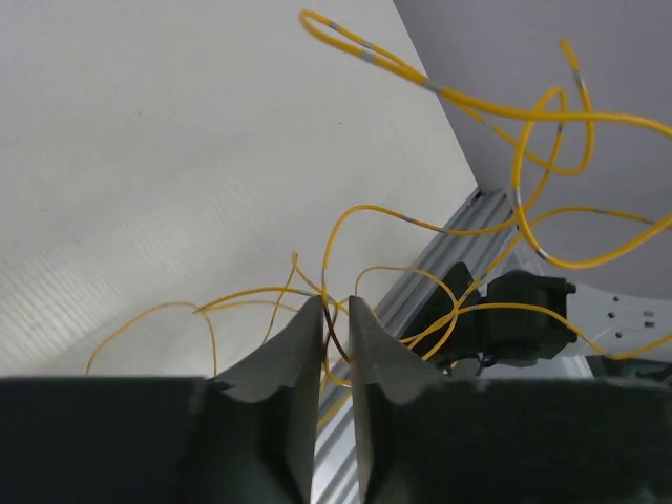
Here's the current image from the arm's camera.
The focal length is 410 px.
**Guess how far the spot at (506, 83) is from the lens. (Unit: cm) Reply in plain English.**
About 60.0 cm.

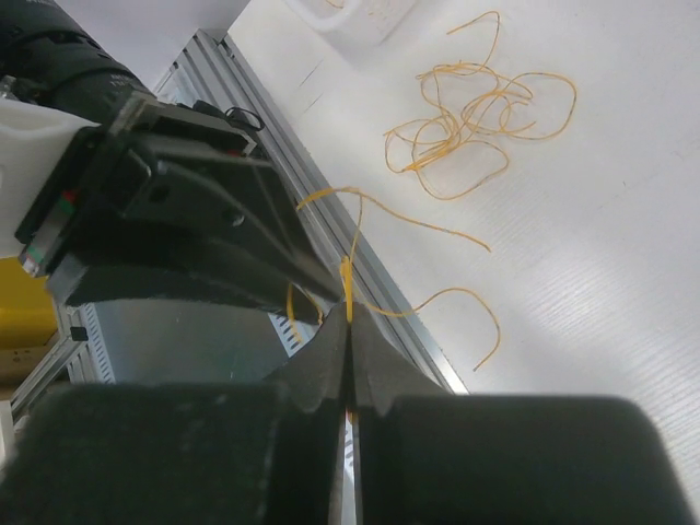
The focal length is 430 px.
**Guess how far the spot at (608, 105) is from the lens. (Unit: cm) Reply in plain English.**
About 38.4 cm.

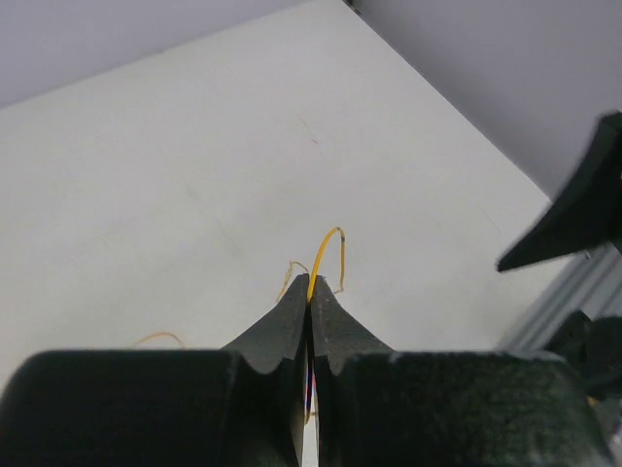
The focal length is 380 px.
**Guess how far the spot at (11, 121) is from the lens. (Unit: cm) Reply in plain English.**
About 53.5 cm.

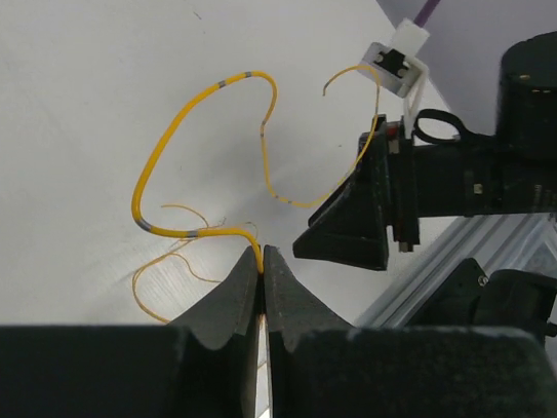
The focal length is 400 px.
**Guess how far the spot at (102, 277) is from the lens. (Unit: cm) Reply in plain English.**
About 38.0 cm.

